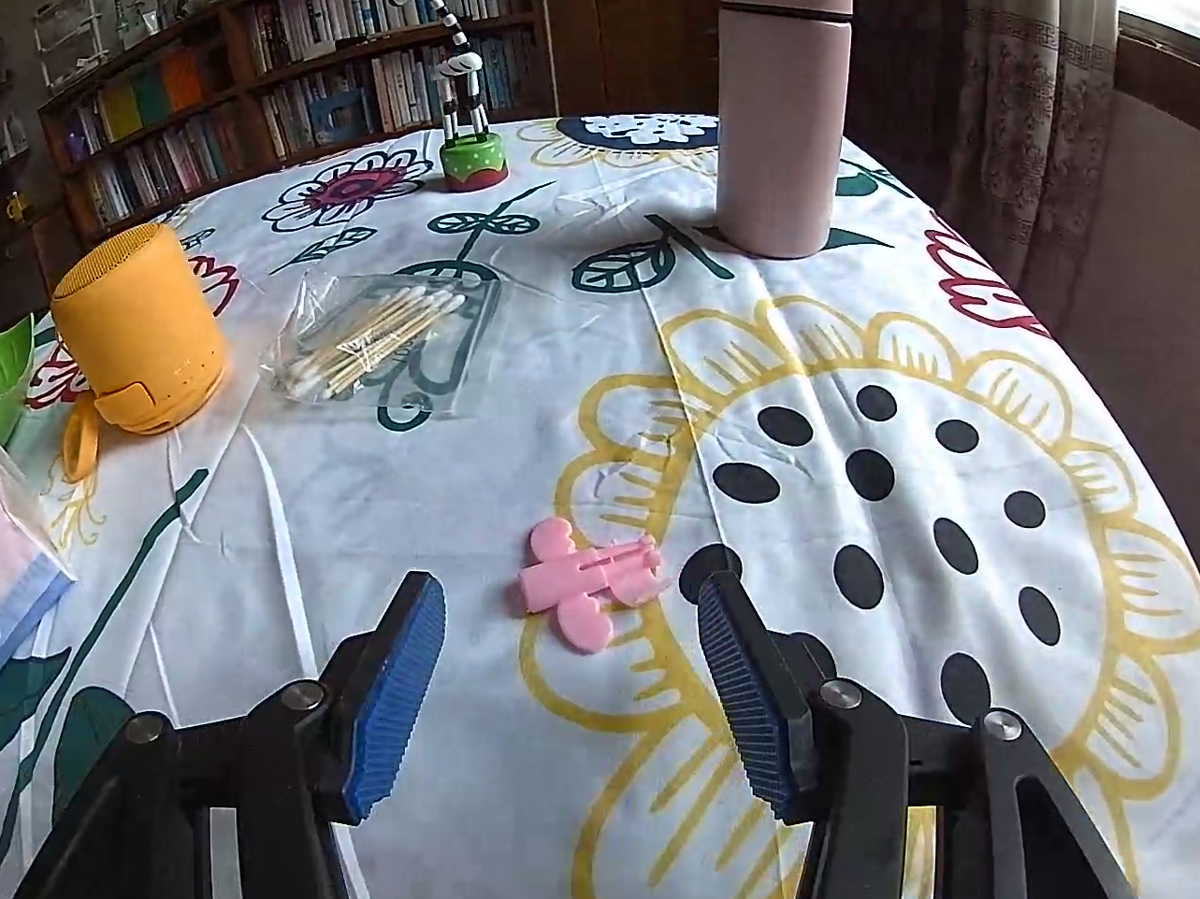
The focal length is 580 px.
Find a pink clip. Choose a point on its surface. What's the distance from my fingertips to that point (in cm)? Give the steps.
Where the fingertips would meet: at (580, 592), depth ≈ 12.9 cm
Pink clip: at (569, 574), depth ≈ 15.2 cm
Ahead = object depth − fingertip depth = 15.2 − 12.9 = 2.3 cm
Right of the fingertips ≈ -0.3 cm
Down from the fingertips ≈ 0.1 cm
Distance = √(ahead² + right² + down²) = √(2.3² + (-0.3)² + 0.1²) = 2.3 cm
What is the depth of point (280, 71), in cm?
112.7
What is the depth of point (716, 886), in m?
0.094
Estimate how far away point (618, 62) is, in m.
1.337
